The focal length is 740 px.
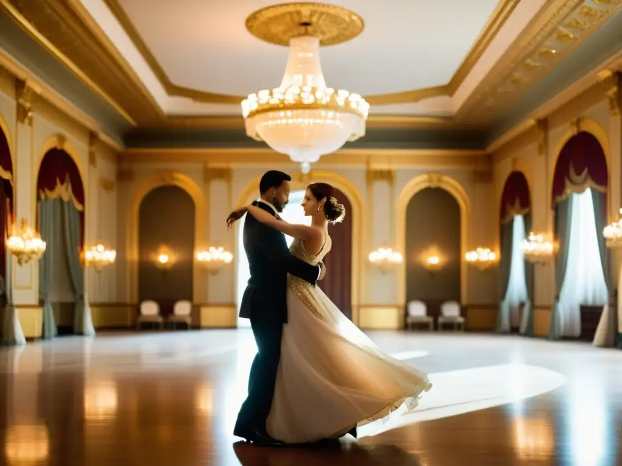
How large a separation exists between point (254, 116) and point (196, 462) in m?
7.73

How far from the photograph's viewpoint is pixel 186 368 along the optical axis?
8.02 metres

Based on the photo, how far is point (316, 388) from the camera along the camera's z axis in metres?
3.92

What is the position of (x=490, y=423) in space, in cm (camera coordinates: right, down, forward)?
(112, 120, 463)

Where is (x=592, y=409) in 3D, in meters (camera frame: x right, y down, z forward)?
(1.98, 1.24, 5.20)

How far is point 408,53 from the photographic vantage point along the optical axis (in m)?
12.4

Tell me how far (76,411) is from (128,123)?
11695 millimetres

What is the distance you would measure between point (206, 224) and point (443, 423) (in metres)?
12.7

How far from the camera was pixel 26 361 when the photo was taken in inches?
333

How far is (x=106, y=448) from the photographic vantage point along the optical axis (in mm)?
3885

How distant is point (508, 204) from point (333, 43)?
6.05 meters

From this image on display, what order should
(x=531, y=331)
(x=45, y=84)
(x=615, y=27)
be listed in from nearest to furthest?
1. (x=615, y=27)
2. (x=45, y=84)
3. (x=531, y=331)

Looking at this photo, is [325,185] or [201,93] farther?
[201,93]

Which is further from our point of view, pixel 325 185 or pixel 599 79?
pixel 599 79

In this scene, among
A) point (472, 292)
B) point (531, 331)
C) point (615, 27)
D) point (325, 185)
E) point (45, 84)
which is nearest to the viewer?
point (325, 185)

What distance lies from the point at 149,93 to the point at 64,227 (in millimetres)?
2941

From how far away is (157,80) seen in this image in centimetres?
1401

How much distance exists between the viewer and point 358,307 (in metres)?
16.7

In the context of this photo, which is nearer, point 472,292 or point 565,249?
point 565,249

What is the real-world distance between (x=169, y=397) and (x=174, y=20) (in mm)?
6656

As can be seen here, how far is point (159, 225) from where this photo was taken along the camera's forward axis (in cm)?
1703

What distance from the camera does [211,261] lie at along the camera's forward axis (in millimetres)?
16516

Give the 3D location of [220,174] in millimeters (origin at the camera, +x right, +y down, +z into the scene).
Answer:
(-2054, -1334, 16844)
